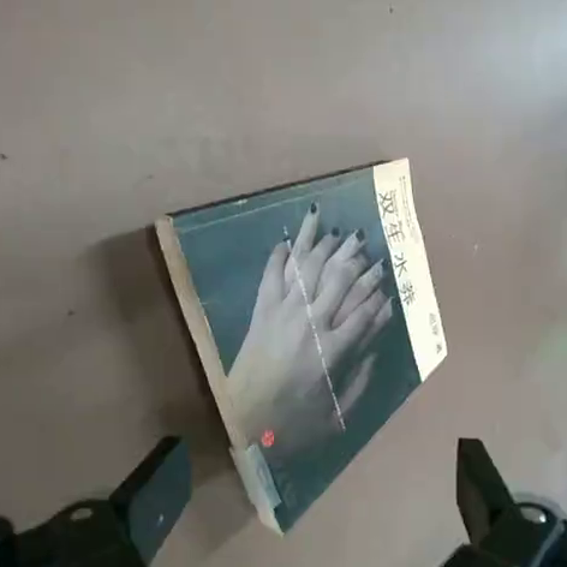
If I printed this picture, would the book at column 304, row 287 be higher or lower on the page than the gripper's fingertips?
higher

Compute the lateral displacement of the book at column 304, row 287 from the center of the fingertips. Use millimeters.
19 mm to the left

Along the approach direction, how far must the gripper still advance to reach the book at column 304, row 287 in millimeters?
~107 mm

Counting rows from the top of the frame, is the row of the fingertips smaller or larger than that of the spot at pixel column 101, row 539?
smaller

